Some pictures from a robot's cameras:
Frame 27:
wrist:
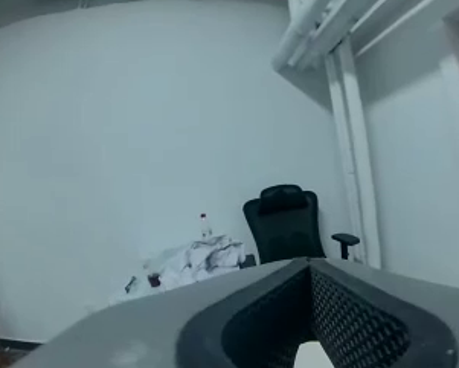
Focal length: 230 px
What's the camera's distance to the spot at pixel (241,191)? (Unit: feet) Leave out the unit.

5.2

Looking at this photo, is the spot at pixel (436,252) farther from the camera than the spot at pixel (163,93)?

no

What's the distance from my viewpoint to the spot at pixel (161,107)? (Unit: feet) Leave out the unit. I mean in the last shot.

5.0

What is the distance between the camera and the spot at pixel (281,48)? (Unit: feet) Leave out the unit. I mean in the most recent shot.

4.5

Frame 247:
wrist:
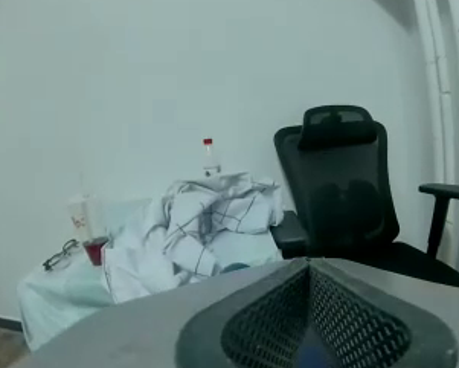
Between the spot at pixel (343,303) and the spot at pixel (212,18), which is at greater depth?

spot at pixel (212,18)

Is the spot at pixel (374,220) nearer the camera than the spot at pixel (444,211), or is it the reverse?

spot at pixel (444,211)

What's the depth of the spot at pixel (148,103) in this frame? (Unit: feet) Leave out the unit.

3.0

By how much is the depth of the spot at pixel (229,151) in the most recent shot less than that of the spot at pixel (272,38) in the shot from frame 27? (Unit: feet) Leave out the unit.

2.1

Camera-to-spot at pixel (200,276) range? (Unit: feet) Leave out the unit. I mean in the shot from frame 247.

1.3

